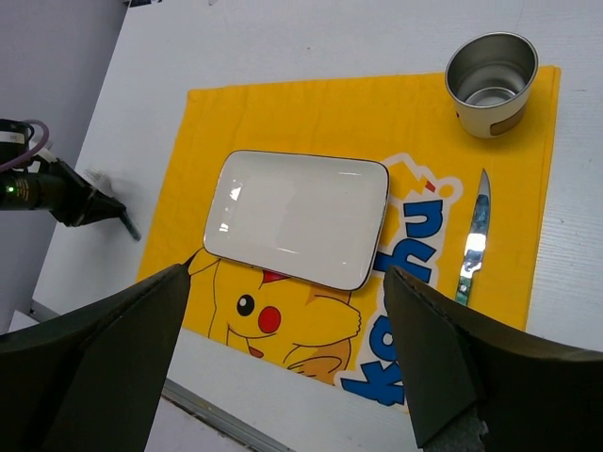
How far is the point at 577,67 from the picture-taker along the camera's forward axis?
38.0 cm

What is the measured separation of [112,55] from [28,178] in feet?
1.386

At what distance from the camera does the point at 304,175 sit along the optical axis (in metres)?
0.479

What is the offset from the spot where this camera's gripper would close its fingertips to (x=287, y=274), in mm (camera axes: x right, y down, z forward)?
(-11, 36, 305)

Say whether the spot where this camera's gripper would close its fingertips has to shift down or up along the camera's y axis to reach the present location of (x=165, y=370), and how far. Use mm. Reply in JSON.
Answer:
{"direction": "down", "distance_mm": 30}

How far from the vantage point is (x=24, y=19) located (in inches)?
27.77

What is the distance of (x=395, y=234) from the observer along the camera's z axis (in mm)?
429

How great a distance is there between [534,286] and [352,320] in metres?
0.191

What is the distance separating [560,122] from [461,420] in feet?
1.334

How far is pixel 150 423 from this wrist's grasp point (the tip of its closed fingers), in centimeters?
6.9

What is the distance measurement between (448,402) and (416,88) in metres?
0.441

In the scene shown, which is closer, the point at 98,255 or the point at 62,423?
the point at 62,423

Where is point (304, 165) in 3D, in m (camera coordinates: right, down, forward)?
(0.004, -0.086, 0.480)

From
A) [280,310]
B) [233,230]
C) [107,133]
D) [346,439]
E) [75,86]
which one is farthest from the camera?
[75,86]

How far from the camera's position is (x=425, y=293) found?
0.110m

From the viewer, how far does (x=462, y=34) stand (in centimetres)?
44.4

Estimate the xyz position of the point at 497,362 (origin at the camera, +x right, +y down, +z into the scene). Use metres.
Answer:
(0.035, 0.023, 0.065)

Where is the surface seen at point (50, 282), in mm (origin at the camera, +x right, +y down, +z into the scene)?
(-508, 102, 738)

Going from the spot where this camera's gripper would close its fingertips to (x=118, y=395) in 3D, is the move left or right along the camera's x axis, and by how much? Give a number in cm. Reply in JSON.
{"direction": "left", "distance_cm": 4.0}

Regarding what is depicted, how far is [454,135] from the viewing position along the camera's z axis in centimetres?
42.2

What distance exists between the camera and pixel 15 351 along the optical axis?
0.198 ft

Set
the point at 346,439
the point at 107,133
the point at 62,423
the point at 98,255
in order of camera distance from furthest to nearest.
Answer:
the point at 107,133 > the point at 98,255 > the point at 346,439 > the point at 62,423

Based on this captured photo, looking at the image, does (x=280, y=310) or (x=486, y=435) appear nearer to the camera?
(x=486, y=435)

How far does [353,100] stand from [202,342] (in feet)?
1.307

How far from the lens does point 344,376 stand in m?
0.423

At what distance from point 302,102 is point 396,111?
0.459 feet
